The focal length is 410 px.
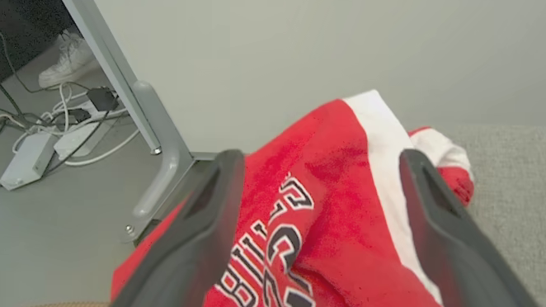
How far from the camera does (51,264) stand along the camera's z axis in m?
0.90

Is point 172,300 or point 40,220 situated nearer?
point 172,300

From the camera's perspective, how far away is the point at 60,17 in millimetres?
1373

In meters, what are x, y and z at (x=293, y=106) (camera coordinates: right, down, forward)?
(0.034, -0.078, 0.659)

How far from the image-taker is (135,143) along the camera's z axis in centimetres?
113.6

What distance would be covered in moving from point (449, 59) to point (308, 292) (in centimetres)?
45.7

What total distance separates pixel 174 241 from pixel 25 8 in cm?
153.0

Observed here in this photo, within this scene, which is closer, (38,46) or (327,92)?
(327,92)

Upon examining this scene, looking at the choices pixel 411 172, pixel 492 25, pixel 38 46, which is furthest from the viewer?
pixel 38 46

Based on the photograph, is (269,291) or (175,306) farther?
(269,291)

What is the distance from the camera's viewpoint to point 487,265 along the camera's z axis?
66 mm

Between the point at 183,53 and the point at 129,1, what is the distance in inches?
4.24

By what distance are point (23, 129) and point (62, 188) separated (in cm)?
40.4

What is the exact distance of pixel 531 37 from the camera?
0.44 metres

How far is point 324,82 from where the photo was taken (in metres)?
0.60

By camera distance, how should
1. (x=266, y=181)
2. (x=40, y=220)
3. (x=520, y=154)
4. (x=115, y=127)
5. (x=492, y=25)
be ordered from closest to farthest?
(x=266, y=181)
(x=520, y=154)
(x=492, y=25)
(x=40, y=220)
(x=115, y=127)

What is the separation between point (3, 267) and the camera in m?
0.93

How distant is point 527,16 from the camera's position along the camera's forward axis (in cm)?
42.5

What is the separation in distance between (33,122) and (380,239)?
4.675 feet

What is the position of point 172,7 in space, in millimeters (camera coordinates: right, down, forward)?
(-148, -219, 614)

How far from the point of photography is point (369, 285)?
134 millimetres

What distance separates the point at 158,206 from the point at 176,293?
81.2 centimetres

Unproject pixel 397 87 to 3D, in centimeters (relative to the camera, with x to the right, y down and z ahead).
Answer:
(18.0, -9.6, 55.8)
